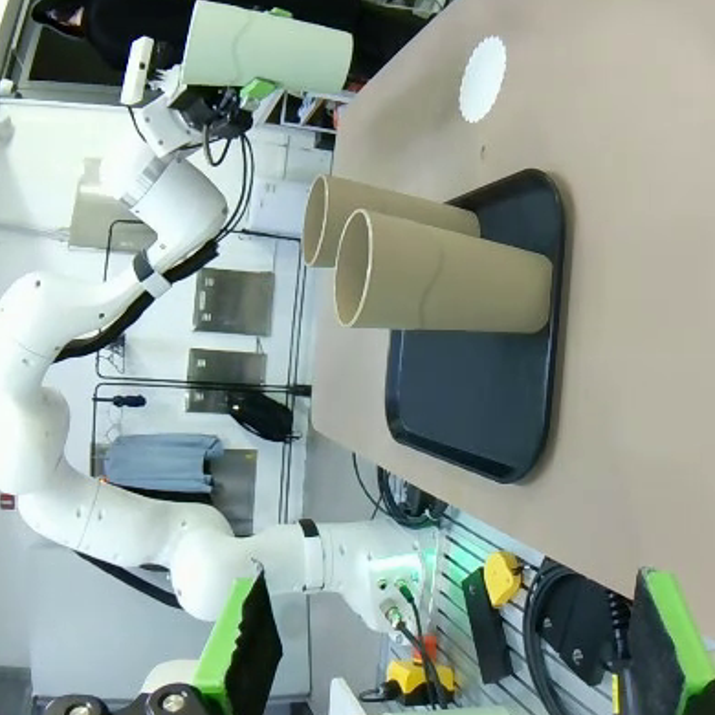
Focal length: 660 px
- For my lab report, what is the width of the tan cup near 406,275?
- 71 mm, roughly.
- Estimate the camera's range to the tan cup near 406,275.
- Depth: 444 mm.
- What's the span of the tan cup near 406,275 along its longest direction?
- 166 mm.
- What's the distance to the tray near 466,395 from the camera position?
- Close to 638 mm.
